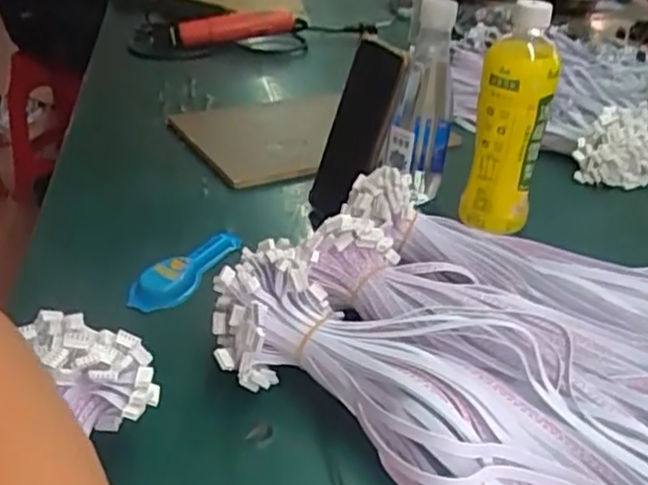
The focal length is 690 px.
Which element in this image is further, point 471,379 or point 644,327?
point 644,327

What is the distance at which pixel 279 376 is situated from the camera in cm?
46.0

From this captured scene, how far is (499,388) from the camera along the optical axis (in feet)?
1.337

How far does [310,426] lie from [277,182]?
0.396 m

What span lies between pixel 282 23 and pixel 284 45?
43 millimetres

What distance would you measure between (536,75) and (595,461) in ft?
1.070

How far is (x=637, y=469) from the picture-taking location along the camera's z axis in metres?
0.370

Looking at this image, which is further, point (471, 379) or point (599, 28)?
point (599, 28)

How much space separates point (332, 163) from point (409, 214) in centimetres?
17.0

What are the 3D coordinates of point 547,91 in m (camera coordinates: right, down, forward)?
(0.189, -0.128, 0.584)

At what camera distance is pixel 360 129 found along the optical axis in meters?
0.649

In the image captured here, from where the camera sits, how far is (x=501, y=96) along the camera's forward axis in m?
0.596

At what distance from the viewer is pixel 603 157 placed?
2.457 feet

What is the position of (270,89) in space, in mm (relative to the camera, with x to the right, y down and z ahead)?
(-90, -260, 1184)

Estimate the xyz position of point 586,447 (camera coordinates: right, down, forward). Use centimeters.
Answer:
(14.8, 11.6, 38.4)

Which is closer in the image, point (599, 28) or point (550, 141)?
point (550, 141)

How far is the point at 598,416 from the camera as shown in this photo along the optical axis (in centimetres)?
40.2

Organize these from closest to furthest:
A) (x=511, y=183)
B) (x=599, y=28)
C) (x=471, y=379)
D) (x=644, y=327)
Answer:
(x=471, y=379), (x=644, y=327), (x=511, y=183), (x=599, y=28)

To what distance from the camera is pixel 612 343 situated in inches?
18.39

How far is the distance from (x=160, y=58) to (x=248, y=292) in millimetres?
809

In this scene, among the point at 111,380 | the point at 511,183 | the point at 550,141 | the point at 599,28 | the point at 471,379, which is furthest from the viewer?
the point at 599,28

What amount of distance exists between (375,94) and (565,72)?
551 mm

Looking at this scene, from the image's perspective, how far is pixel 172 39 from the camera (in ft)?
3.947
